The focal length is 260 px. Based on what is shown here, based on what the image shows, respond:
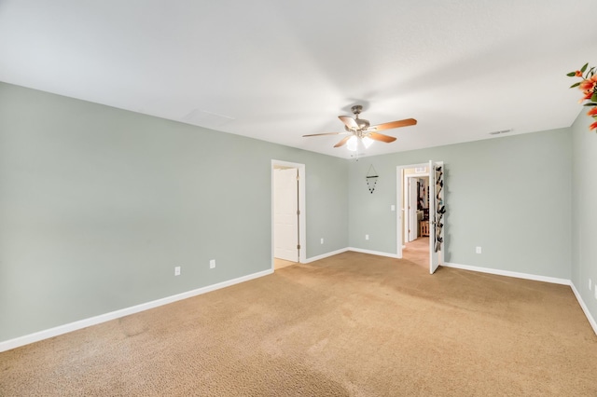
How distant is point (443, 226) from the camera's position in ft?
16.8

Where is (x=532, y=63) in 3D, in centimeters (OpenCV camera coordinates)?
(191, -110, 209)

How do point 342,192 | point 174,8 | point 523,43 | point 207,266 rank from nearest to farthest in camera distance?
point 174,8 → point 523,43 → point 207,266 → point 342,192

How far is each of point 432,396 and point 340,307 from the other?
1.55 m

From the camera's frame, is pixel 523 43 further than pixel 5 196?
No

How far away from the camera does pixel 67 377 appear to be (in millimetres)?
2018

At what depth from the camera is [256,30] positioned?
5.51ft

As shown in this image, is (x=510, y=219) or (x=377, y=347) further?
(x=510, y=219)

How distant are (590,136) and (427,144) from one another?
2391 mm

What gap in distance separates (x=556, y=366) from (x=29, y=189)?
16.4 feet

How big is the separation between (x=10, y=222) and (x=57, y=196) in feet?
1.34

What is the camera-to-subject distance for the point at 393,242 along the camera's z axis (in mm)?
5898

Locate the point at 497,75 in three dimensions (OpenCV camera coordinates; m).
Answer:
(1.77, -1.10, 2.28)

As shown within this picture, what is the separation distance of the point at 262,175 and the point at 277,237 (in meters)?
1.84

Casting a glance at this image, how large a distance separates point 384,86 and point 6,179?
3709mm

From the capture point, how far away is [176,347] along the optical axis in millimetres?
2410

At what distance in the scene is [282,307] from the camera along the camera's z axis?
10.8 ft

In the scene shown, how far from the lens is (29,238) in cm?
252

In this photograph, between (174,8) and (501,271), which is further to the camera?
(501,271)

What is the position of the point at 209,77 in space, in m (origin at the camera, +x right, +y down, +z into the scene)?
(-0.81, -1.10, 2.33)

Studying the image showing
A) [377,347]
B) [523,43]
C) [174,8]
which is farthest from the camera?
[377,347]

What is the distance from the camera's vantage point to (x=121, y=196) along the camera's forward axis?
120 inches

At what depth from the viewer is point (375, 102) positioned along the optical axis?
289 centimetres
